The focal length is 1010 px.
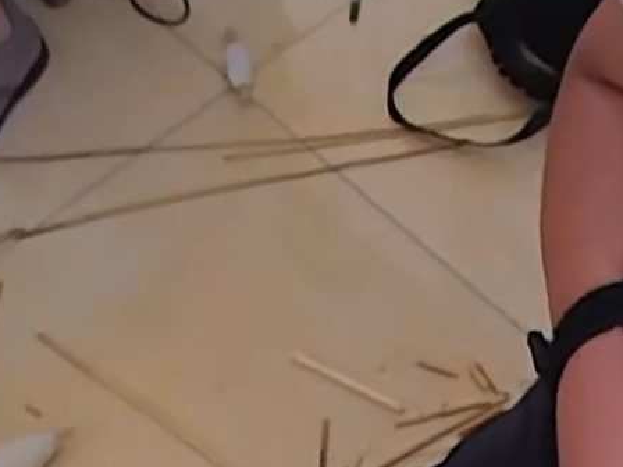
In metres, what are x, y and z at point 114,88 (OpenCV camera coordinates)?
(-0.195, -0.144, 1.024)

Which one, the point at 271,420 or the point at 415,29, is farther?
the point at 415,29

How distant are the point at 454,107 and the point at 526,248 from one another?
6.35 inches

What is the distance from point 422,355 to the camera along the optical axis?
2.873 feet

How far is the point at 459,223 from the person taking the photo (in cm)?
96.4

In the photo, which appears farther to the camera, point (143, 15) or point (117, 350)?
point (143, 15)

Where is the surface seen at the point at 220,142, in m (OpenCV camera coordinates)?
(-0.090, -0.090, 1.017)

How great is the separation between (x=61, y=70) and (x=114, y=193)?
0.157 metres

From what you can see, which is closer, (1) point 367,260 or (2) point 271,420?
(2) point 271,420

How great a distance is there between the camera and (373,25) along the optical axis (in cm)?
113.0

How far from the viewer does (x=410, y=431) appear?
2.740 feet

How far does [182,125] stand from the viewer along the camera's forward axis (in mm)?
1024

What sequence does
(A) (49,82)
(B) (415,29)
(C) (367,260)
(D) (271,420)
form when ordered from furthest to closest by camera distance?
1. (B) (415,29)
2. (A) (49,82)
3. (C) (367,260)
4. (D) (271,420)

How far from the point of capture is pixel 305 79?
3.578 feet

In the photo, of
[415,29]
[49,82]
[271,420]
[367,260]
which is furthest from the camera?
[415,29]

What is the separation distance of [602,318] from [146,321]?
631 mm

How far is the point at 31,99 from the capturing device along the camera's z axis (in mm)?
1046

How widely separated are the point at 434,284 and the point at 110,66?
15.59 inches

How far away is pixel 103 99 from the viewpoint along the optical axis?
1022 millimetres

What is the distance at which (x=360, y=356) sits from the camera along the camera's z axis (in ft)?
2.887

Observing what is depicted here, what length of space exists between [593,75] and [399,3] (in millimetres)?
771

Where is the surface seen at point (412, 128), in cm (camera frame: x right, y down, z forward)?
(10.0, -10.4, 100.3)
